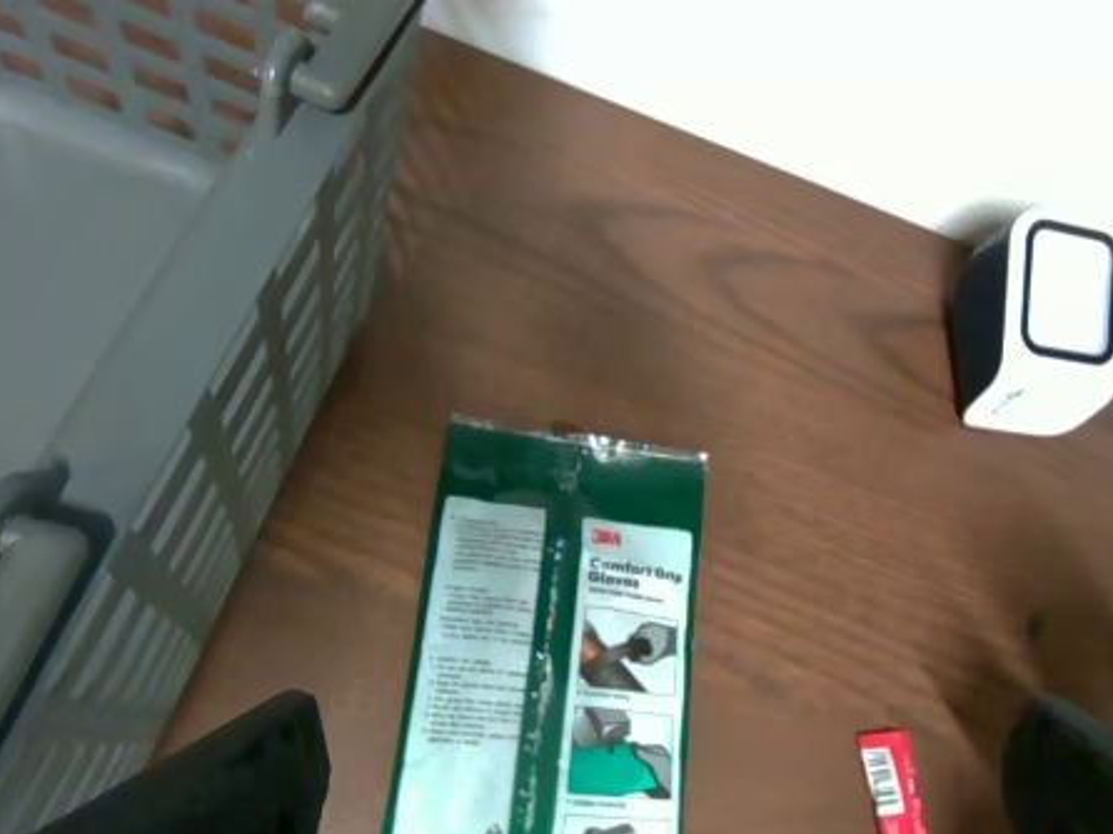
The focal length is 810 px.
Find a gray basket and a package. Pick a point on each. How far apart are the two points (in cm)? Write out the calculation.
Gray basket: at (123, 151), depth: about 41.7 cm
Package: at (535, 807), depth: about 37.7 cm
Difference in the image plane: about 39.1 cm
Depth difference = 41.7 - 37.7 = 4.0 cm
Straight-line distance = sqrt(difference in the image plane^2 + depth difference^2) = sqrt(39.1^2 + 4.0^2) = 39.3 cm
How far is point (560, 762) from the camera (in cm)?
38.7
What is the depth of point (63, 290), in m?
0.388
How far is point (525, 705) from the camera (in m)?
0.392
